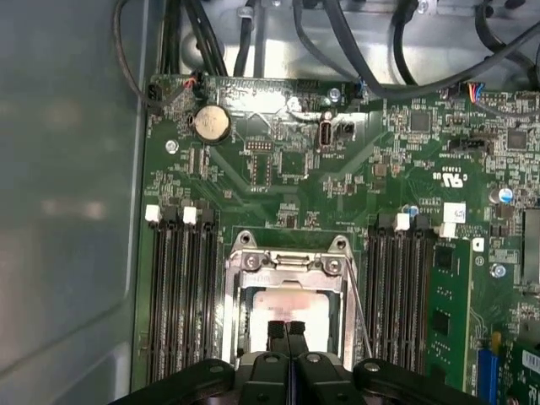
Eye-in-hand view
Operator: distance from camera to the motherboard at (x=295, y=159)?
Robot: 197 mm
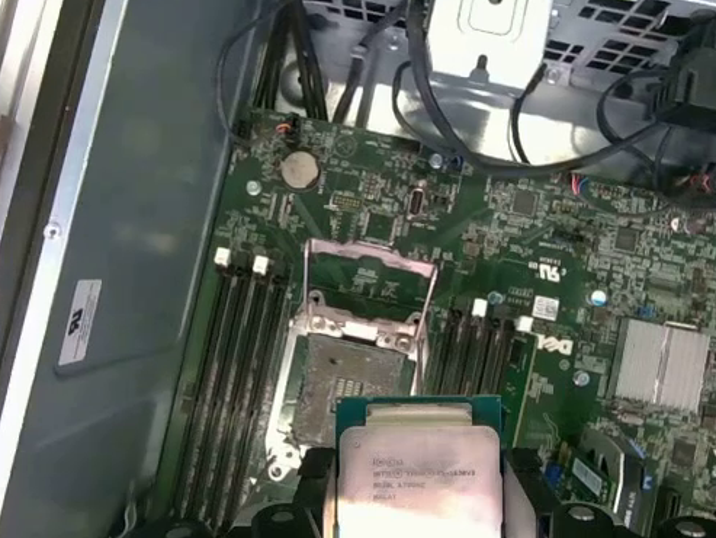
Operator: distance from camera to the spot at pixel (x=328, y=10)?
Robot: 319 mm
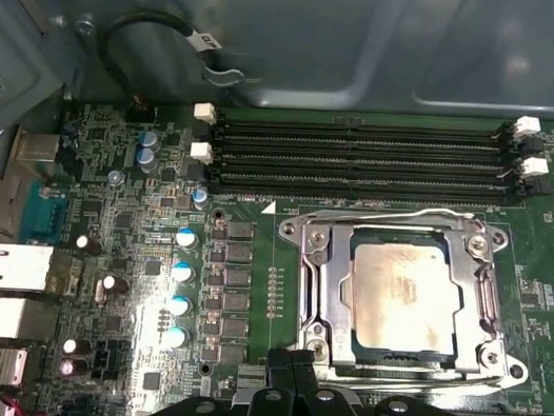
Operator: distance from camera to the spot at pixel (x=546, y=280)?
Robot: 185 mm
